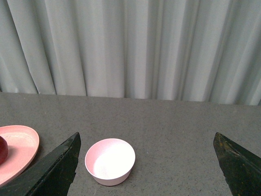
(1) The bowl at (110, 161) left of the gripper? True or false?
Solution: True.
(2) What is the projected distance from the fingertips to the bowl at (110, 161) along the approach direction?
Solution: Approximately 22.2 cm.
